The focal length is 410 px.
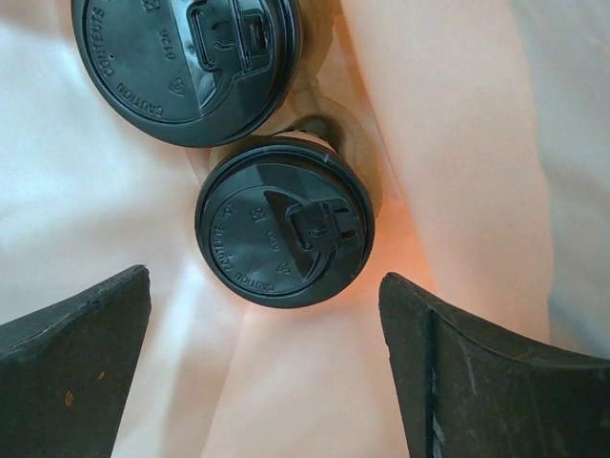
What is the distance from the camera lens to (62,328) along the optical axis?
8.8cm

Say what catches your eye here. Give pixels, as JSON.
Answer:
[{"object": "black-lidded takeout coffee", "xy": [285, 221]}]

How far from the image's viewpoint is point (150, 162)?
27.3 centimetres

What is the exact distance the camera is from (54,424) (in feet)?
0.278

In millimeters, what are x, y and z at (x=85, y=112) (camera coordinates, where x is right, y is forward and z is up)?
(-138, 247, 73)

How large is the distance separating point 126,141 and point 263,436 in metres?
0.255

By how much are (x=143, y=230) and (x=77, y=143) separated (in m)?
0.070

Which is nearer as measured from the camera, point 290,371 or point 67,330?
point 67,330

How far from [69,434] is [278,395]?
25.9 cm

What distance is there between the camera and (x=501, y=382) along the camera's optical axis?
0.221ft

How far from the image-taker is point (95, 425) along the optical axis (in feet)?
0.338

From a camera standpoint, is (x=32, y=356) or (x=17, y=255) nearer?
(x=32, y=356)

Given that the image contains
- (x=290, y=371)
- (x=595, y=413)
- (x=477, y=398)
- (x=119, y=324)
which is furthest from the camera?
(x=290, y=371)

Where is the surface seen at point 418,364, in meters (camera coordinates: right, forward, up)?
(0.029, 0.107, -0.035)

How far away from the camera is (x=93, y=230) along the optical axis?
0.261 m

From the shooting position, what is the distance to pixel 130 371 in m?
0.127

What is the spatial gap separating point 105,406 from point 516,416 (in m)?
0.100

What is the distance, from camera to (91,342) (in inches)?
3.97
